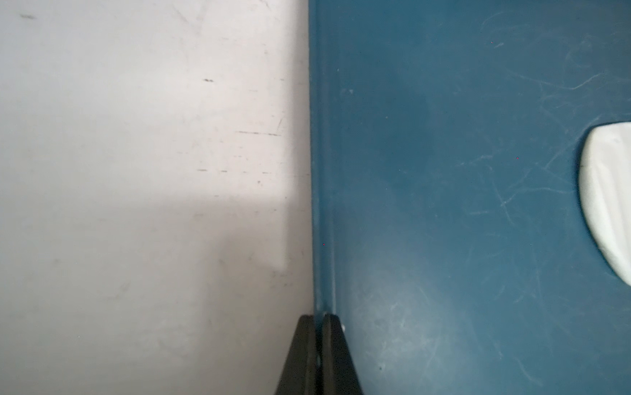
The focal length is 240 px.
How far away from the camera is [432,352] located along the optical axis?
10.3 centimetres

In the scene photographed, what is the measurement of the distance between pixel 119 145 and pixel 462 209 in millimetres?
141

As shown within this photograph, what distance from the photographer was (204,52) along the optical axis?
0.317ft

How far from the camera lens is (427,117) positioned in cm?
10.7

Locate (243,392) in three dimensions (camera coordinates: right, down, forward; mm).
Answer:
(-28, 70, 97)

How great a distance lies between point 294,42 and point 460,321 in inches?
5.23

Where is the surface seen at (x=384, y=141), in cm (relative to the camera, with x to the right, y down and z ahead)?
(3.0, -2.3, 10.4)

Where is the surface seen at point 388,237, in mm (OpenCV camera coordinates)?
(31, 15, 102)

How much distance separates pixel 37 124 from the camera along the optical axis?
3.44 inches

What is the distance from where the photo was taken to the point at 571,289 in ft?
0.369

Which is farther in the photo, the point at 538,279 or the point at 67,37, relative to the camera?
the point at 538,279

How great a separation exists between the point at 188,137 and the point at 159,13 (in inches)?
1.86

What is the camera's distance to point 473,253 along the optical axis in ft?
0.349

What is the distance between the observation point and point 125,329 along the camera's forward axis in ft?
0.299

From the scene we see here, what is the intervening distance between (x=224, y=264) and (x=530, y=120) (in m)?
0.154

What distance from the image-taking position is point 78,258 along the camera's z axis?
89 millimetres

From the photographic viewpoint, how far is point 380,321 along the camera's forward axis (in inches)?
3.96

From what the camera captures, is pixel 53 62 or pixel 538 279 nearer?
pixel 53 62

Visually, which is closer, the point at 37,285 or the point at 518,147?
the point at 37,285

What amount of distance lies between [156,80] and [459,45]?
0.134m

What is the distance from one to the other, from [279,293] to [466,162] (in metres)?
0.098
